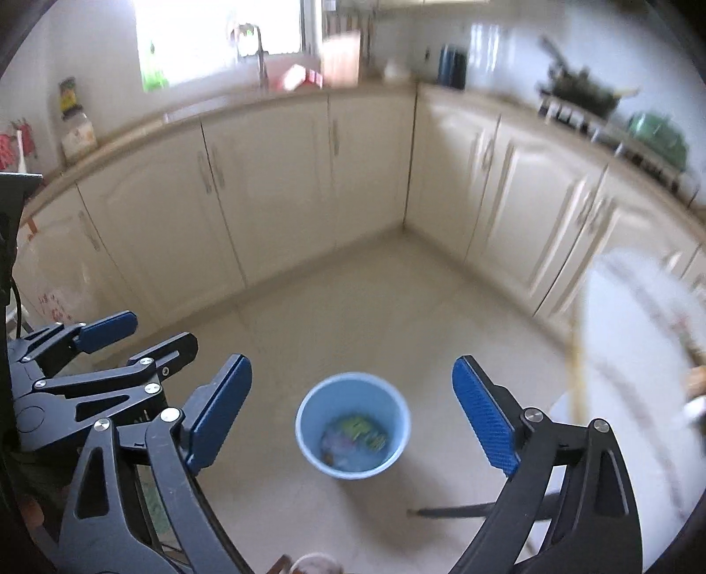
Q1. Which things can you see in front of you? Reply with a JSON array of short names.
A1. ["kitchen cabinets", "countertop", "window", "faucet", "bucket", "stove", "pan", "green pot", "jar", "table", "gripper fingers"]

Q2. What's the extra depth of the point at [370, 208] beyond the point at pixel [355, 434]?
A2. Around 52.8 cm deeper.

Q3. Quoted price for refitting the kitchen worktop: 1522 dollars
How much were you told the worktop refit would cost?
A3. 1522 dollars

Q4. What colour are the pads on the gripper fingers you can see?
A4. The pads are blue.

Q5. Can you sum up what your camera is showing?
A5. A kitchen with pale cabinets along two walls, a round open container on the tiled floor, and black gripper jaws with blue pads in the foreground.

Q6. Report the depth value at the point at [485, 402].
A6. 8.0 cm.

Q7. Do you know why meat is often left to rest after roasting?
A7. Resting lets the juices settle back into the meat, so less runs out when it is carved.

